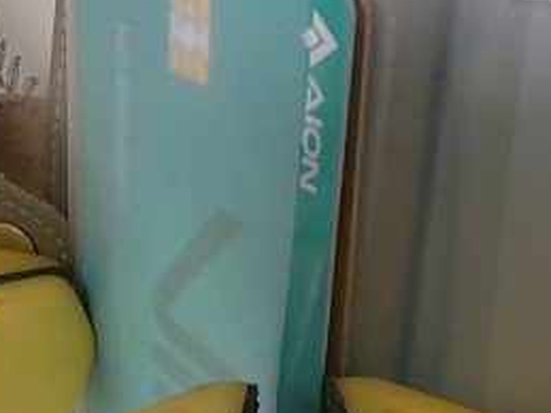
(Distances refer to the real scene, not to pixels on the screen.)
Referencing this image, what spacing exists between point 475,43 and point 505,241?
1.9cm

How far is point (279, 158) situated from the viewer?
91 mm

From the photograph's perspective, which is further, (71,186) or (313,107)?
(71,186)

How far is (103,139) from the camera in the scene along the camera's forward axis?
11.8 cm

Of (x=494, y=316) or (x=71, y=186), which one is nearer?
(x=494, y=316)

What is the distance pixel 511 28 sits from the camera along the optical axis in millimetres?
75

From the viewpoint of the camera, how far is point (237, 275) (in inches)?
4.01

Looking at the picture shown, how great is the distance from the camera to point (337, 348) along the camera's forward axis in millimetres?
95

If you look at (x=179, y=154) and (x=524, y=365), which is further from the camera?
(x=179, y=154)

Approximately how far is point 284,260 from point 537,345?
0.029 metres

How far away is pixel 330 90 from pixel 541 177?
0.022 meters

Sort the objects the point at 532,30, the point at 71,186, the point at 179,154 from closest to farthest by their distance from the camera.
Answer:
the point at 532,30, the point at 179,154, the point at 71,186

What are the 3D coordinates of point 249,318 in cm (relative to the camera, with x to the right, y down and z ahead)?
(-0.3, 1.3, 10.2)

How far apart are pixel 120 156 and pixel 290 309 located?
3.6 cm

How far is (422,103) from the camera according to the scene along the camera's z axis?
8.3cm

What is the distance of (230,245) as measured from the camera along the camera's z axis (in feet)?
0.332

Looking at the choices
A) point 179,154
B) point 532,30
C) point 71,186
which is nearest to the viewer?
point 532,30

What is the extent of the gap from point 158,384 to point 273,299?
3.3cm

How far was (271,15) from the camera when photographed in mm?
87

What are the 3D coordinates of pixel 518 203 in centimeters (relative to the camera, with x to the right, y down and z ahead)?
(2.3, 0.0, 7.8)

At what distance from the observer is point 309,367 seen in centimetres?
9.6

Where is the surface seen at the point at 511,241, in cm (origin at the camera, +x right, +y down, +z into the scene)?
(2.2, 0.3, 8.0)
